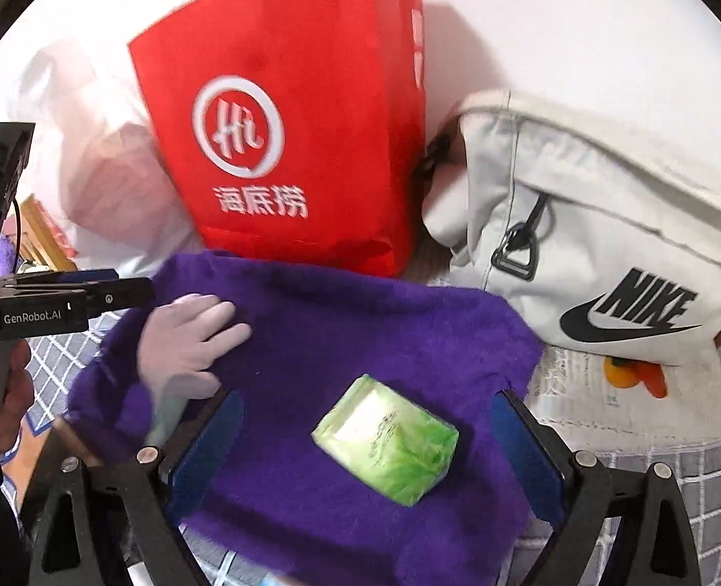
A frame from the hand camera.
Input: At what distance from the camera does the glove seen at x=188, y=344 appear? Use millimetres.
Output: That's 220 millimetres.
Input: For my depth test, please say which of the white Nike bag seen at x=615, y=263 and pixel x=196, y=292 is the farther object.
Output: That's pixel x=196, y=292.
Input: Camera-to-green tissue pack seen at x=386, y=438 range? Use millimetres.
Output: 168 millimetres, roughly.
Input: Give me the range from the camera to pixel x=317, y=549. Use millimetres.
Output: It's about 142 millimetres away.
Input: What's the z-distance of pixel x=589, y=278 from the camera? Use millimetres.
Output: 170 millimetres or so.
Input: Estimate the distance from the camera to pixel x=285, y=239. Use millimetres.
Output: Estimated at 267 millimetres.
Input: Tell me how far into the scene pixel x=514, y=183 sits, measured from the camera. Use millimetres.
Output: I'd say 181 millimetres.
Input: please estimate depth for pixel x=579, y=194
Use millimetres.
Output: 154 millimetres from the camera.
